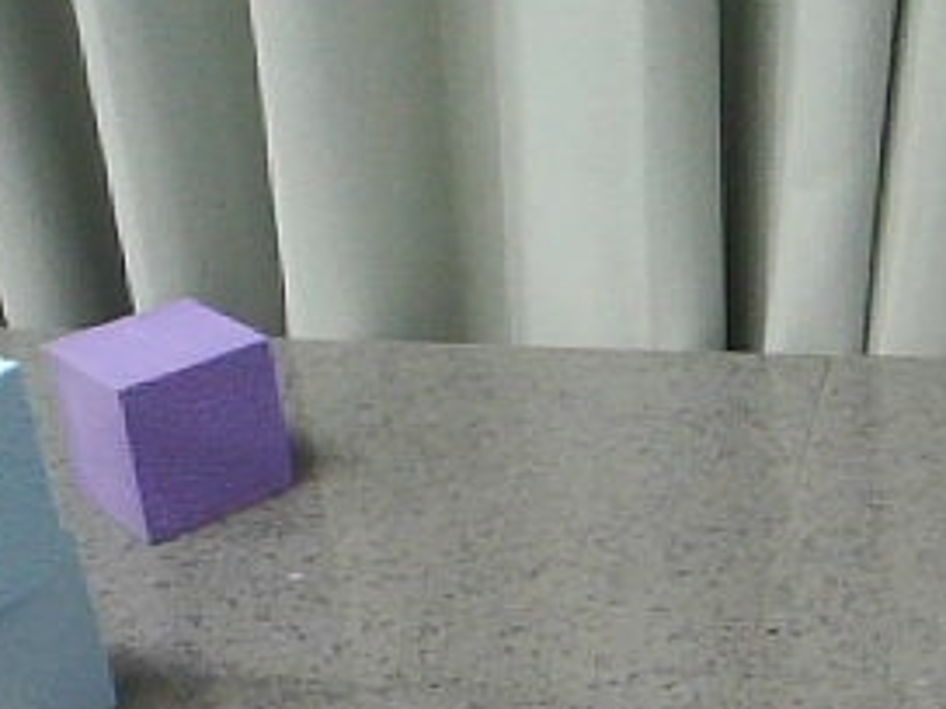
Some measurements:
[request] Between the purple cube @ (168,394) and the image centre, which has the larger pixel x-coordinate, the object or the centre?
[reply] the centre
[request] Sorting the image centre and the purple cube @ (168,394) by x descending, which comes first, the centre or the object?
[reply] the centre
